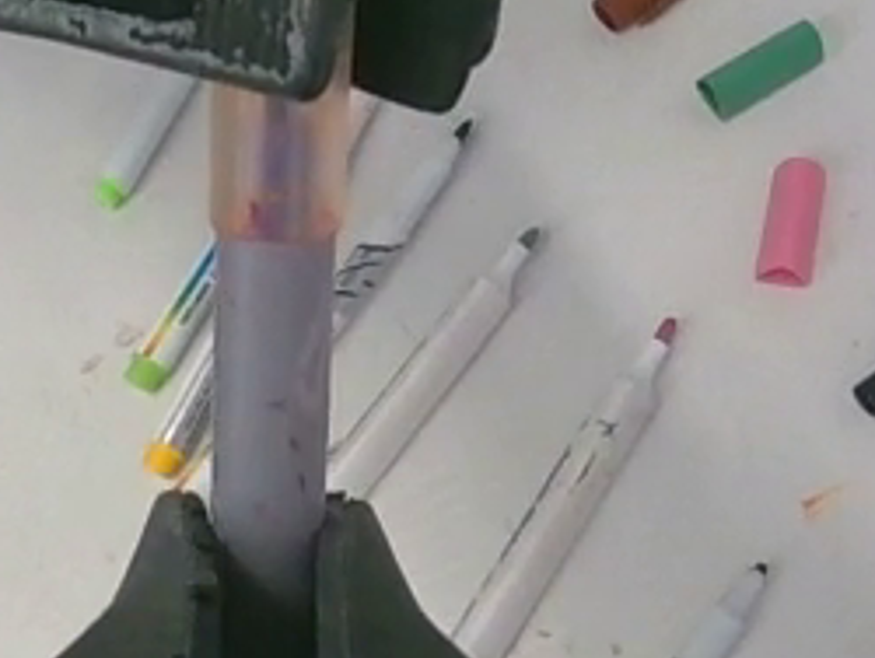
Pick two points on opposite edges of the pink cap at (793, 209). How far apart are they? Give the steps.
Physical span ~ 3.3 cm
Edges: (782, 285), (801, 157)
Span in the image = sqrt((801 - 782)**2 + (285 - 157)**2) = 129 px
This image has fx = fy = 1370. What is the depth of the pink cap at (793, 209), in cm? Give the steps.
Distance from the camera = focal length * physical span / span in the image = 1370 * 3.3 / 129 = 35.0 cm
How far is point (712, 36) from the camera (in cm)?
35.8
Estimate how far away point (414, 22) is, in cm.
11.8
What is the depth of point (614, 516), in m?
0.327
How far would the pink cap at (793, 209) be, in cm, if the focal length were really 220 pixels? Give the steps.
Distance from the camera = focal length * physical span / span in the image = 220 * 3.3 / 129 = 5.6 cm
